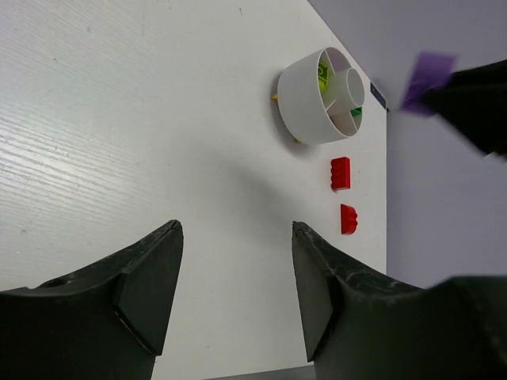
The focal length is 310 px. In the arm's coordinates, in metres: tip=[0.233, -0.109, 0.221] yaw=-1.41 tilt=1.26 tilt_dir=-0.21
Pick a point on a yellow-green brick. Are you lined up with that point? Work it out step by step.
Yellow-green brick: pixel (324, 73)
Going straight down, the gripper lands at: (76, 241)
Offset right in the image ≈ 0.297 m
Offset up in the image ≈ 0.269 m
Image right, in the arm's axes = (cos(yaw), sin(yaw)) = (cos(-1.41), sin(-1.41)) = (0.160, -0.987)
Image up, in the arm's axes = (-sin(yaw), cos(yaw)) = (0.987, 0.160)
Move = offset right × image right + offset up × image up = 0.297 × (0.160, -0.987) + 0.269 × (0.987, 0.160) = (0.313, -0.250) m
Goal = tip + move = (0.233, -0.109) + (0.313, -0.250) = (0.546, -0.359) m
Length of the move = √(0.313² + (-0.250)²) = 0.401 m
Lined up (within 0.02 m)? 0.401 ≥ 0.02, so no
